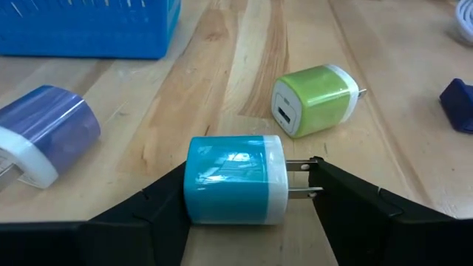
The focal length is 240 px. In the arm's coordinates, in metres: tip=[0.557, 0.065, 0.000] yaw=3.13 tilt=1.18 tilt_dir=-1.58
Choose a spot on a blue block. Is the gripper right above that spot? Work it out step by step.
Blue block: pixel (457, 94)
Spot straight below the gripper: (258, 172)
Error right in the picture: about 0.126 m
Error up in the picture: about 0.056 m
Picture right, in the arm's axes = (cos(yaw), sin(yaw)) = (cos(3.13), sin(3.13)) = (-1.000, 0.012)
Picture up, in the arm's axes = (-sin(yaw), cos(yaw)) = (-0.012, -1.000)
Move = error right * picture right + error up * picture up = 0.126 * (-1.000, 0.012) + 0.056 * (-0.012, -1.000) = (-0.127, -0.054) m
New position = tip + move = (0.557, 0.065) + (-0.127, -0.054) = (0.430, 0.011) m
Distance to move = sqrt((-0.127)^2 + (-0.054)^2) = 0.138 m
Lined up (within 0.02 m)? 0.138 >= 0.02, so no
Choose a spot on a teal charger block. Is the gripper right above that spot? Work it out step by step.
Teal charger block: pixel (235, 178)
Spot straight below the gripper: (258, 172)
Error right in the picture: about -0.010 m
Error up in the picture: about -0.020 m
Picture right, in the arm's axes = (cos(yaw), sin(yaw)) = (cos(3.13), sin(3.13)) = (-1.000, 0.012)
Picture up, in the arm's axes = (-sin(yaw), cos(yaw)) = (-0.012, -1.000)
Move = error right * picture right + error up * picture up = -0.010 * (-1.000, 0.012) + (-0.020) * (-0.012, -1.000) = (0.010, 0.020) m
New position = tip + move = (0.557, 0.065) + (0.010, 0.020) = (0.567, 0.085) m
Distance to move = sqrt(0.010^2 + 0.020^2) = 0.022 m
Lined up (within 0.02 m)? 0.022 >= 0.02, so no
